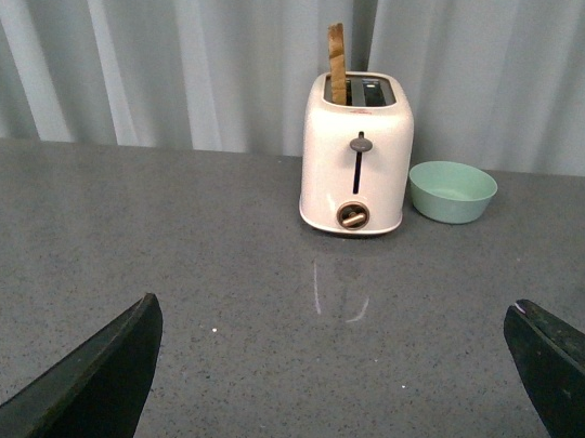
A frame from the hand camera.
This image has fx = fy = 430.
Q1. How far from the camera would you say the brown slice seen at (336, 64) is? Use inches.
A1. 20.9

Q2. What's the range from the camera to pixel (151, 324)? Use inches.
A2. 3.7

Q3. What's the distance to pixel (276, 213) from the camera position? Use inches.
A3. 24.3

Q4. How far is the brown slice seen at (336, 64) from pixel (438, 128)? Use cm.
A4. 27.5

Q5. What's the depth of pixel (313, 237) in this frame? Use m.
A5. 0.566

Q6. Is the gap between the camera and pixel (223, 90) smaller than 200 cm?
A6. yes

